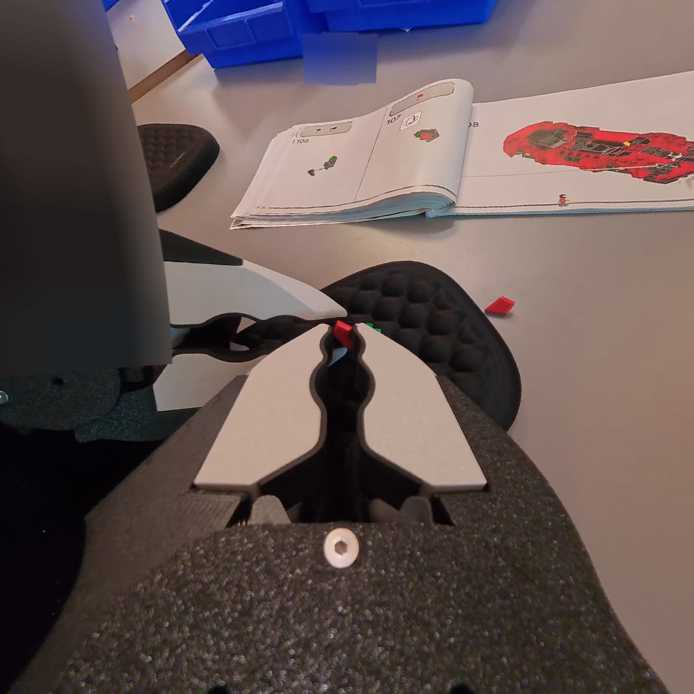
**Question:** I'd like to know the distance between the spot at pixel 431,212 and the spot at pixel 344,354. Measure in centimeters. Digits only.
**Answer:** 12.6

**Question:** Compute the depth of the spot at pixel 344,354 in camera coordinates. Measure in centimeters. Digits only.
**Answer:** 15.8

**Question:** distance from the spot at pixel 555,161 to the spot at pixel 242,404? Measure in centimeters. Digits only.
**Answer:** 25.3

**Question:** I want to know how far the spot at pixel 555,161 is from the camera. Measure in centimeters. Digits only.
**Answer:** 20.0

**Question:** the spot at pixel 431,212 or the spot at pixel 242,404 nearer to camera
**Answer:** spot at pixel 242,404

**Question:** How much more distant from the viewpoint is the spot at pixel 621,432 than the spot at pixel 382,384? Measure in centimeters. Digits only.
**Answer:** 3.7

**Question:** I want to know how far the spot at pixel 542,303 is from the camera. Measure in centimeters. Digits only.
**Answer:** 16.3

